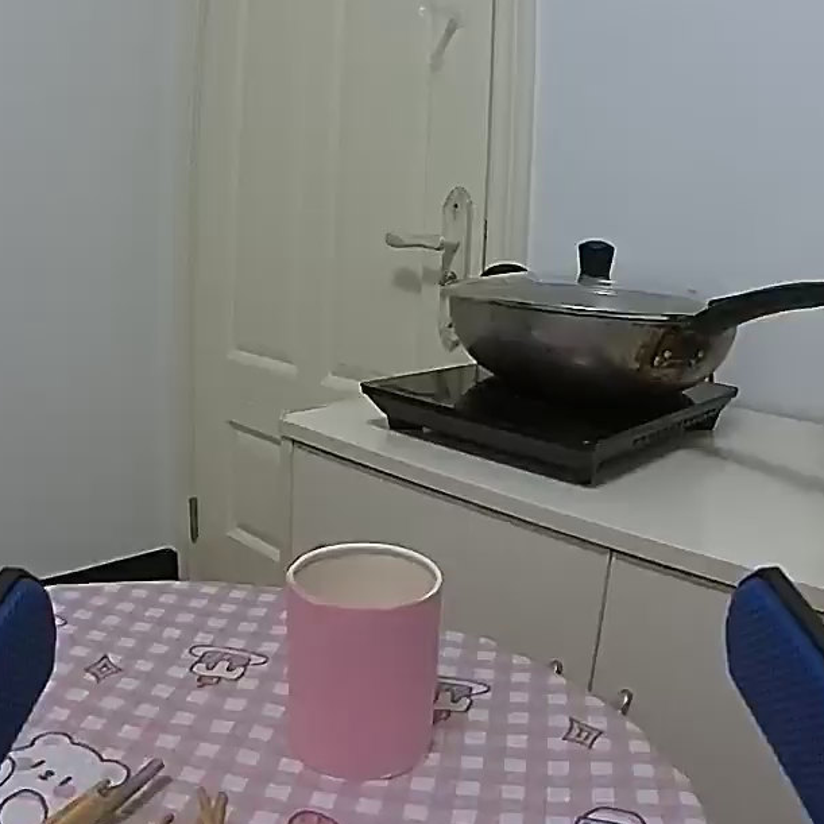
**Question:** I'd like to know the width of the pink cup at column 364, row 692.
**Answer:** 0.077 meters

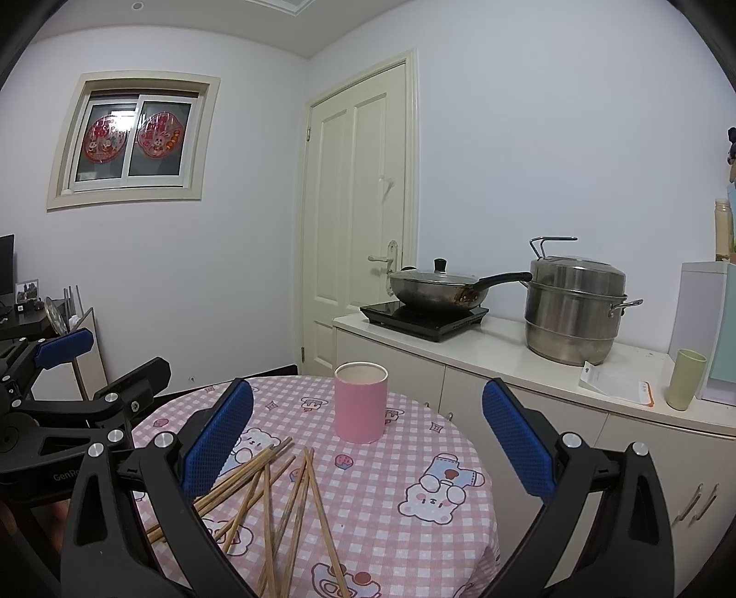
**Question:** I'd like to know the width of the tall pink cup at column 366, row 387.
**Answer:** 0.078 meters

